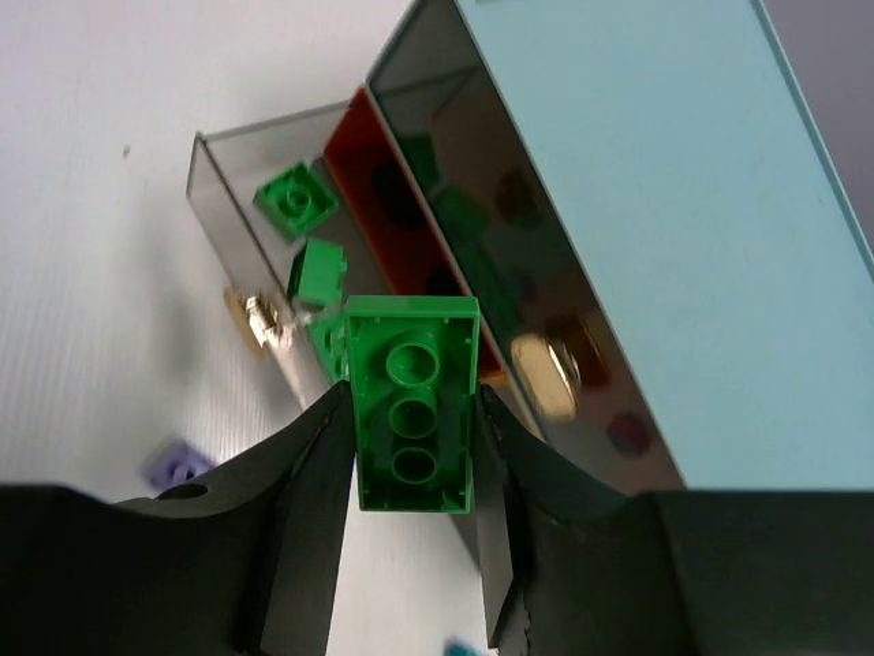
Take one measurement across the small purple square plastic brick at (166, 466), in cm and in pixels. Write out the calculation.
Physical size ≈ 3.4 cm
Opposite edges: (147, 475), (199, 452)
Size in pixels = √((199 − 147)² + (475 − 452)²) = 57 px
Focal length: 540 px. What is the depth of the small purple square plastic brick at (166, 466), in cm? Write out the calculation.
Depth = focal length × physical size ÷ size in pixels = 540 × 3.4 ÷ 57 = 32.2 cm
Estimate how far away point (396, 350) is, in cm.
12.7
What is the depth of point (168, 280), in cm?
34.7
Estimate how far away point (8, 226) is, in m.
0.310
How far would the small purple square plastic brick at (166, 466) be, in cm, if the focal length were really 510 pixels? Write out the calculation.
Depth = focal length × physical size ÷ size in pixels = 510 × 3.4 ÷ 57 = 30.4 cm
